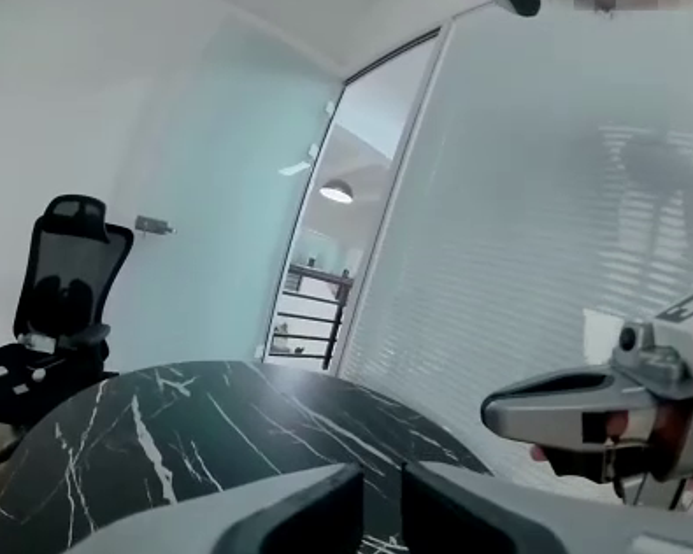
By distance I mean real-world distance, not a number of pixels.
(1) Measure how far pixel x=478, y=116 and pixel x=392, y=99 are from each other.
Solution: About 129.0 centimeters.
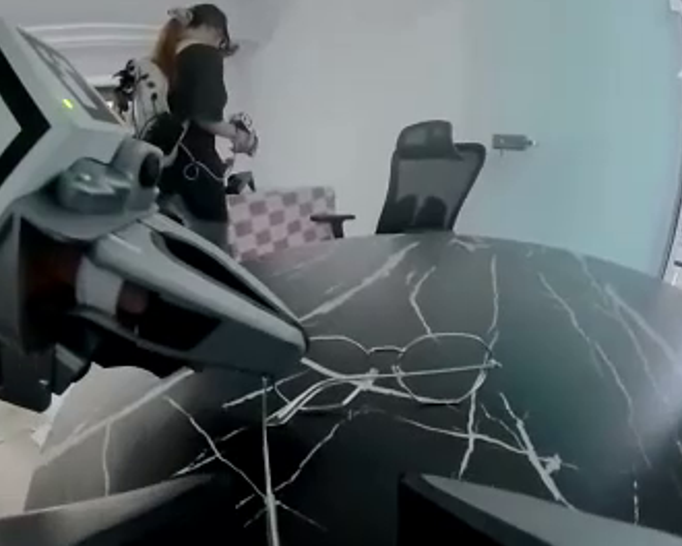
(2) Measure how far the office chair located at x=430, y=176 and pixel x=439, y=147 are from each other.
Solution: About 14.0 centimeters.
